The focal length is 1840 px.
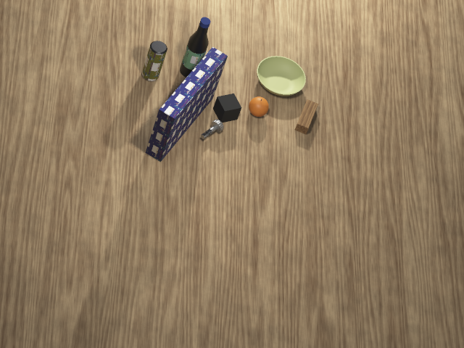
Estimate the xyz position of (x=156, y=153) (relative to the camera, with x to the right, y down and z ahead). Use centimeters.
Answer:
(-22.0, -6.0, 537.3)

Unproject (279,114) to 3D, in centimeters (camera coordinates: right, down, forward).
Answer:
(14.5, -18.1, 561.1)

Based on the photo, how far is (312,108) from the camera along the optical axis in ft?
18.425

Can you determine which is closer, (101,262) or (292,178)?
(101,262)

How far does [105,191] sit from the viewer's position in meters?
5.277

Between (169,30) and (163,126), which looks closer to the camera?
(163,126)

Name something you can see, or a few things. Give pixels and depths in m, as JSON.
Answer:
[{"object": "bottle", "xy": [196, 48], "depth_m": 5.510}, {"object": "block", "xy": [227, 108], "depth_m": 5.501}]

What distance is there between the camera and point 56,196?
522.8cm

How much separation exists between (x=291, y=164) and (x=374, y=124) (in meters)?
0.340

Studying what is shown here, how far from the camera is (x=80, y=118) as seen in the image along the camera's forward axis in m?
5.421

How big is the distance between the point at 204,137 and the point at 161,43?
0.311 meters

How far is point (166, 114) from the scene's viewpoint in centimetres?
523.9

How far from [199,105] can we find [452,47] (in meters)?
0.976

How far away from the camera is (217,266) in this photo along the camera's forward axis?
17.087ft

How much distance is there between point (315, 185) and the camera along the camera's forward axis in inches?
215.53

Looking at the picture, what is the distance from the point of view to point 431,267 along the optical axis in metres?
5.387

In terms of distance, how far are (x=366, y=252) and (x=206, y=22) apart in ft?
2.723
